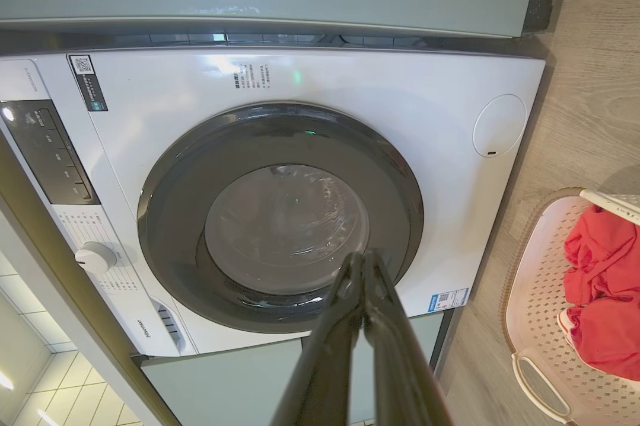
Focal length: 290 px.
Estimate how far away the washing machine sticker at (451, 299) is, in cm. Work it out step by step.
Real size ≈ 10.3 cm
Edge pixels: (430, 304), (466, 296)
Size in pixels = √((466 − 430)² + (304 − 296)²) = 37 px
Depth = focal length × real size ÷ size in pixels = 290 × 10.3 ÷ 37 = 80.7 cm
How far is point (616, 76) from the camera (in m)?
0.413
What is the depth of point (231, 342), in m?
0.666
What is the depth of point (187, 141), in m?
0.410
